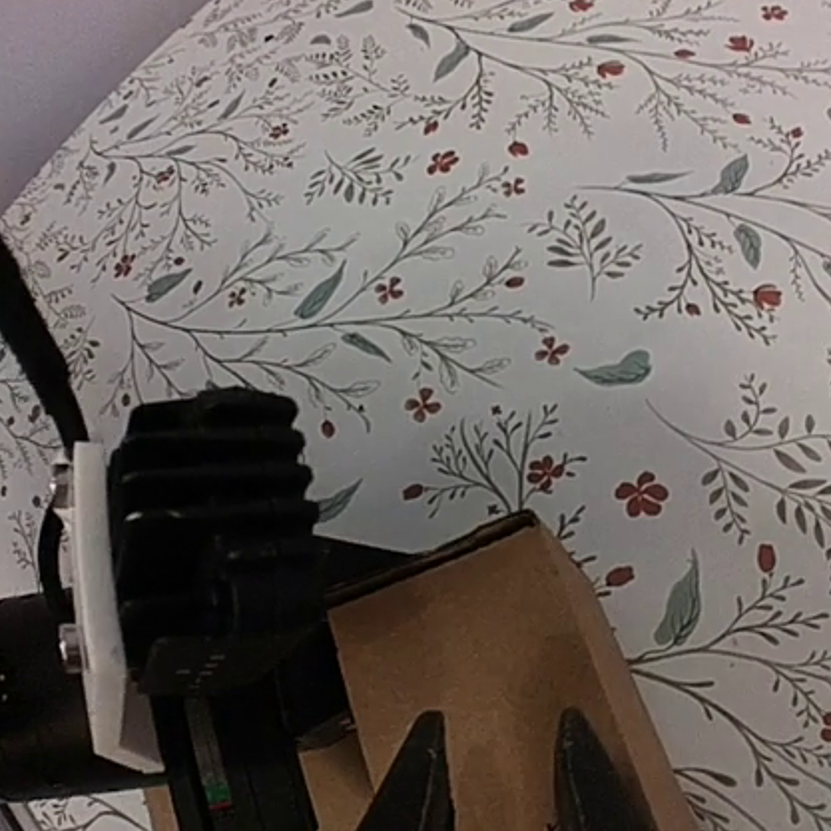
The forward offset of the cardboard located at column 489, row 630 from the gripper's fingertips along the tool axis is three centimetres.
